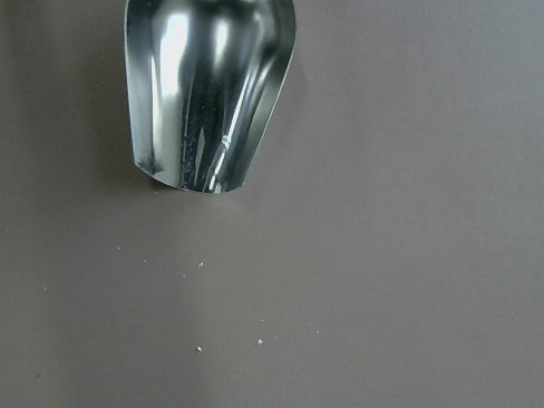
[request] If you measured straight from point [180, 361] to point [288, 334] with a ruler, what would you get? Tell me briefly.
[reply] Around 0.07 metres.
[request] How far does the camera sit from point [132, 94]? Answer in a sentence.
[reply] It's roughly 0.30 metres from the lens.
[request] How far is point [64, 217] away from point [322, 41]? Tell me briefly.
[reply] Best guess: 0.20 metres.
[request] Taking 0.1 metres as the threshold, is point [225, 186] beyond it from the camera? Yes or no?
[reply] Yes.
